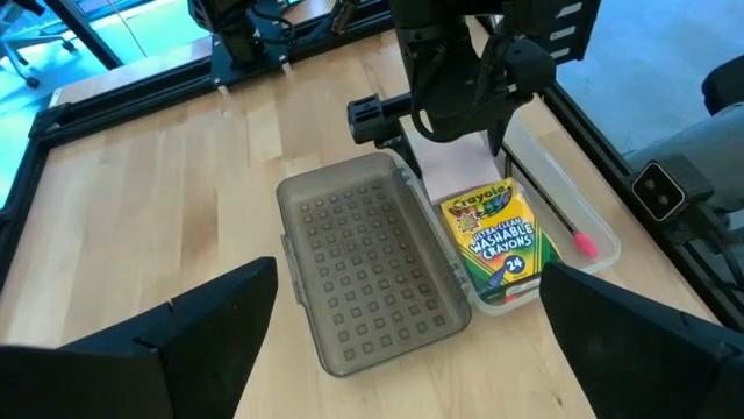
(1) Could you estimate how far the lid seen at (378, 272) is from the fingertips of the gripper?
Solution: 0.265 meters
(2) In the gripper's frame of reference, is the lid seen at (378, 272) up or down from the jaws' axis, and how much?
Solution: down: 0.127 meters
